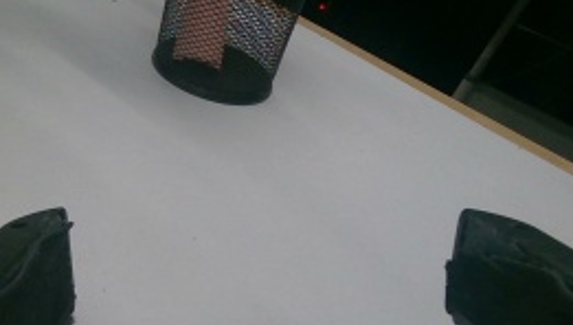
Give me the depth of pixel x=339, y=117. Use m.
The photo places pixel x=339, y=117 at a depth of 0.342 metres.
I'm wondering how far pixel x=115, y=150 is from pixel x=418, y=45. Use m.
The straight-line distance between pixel x=418, y=45 and pixel x=115, y=150 is 1.649 metres.
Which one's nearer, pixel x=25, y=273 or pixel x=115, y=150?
Checking pixel x=25, y=273 against pixel x=115, y=150, the one with less depth is pixel x=25, y=273.
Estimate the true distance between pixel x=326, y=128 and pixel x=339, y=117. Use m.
Measured point to point, pixel x=326, y=128 and pixel x=339, y=117 are 0.027 metres apart.
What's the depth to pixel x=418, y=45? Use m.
From where the picture was taken, pixel x=418, y=45 is about 1.736 metres away.
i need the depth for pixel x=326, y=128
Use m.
As far as I can tell, pixel x=326, y=128 is 0.319 metres from the camera.
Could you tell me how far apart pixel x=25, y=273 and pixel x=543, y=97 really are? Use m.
Pixel x=25, y=273 and pixel x=543, y=97 are 1.760 metres apart.
